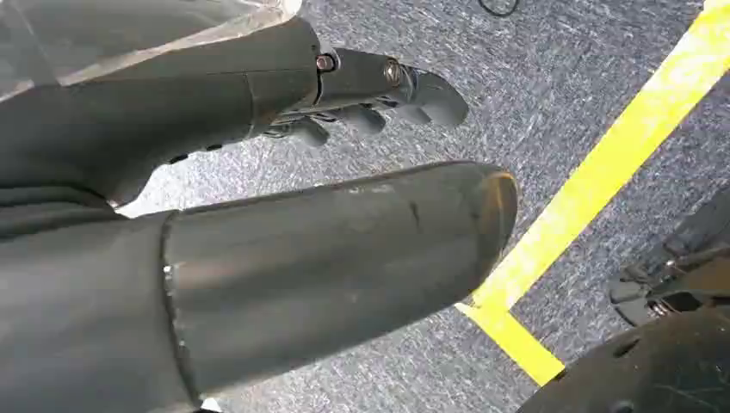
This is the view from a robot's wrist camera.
Does point x=580, y=83 sit beyond the 32 in mark from the camera? Write 1 for yes and 0 for no.
0
Can you tell if point x=412, y=138 is more than 16 in away from the camera? Write 1 for yes and 0 for no.
1
For this image, determine the depth of point x=515, y=20.
Its depth is about 21.8 in.
Can you tell how far point x=564, y=19 is from the camera?
Roughly 20.4 in from the viewpoint.
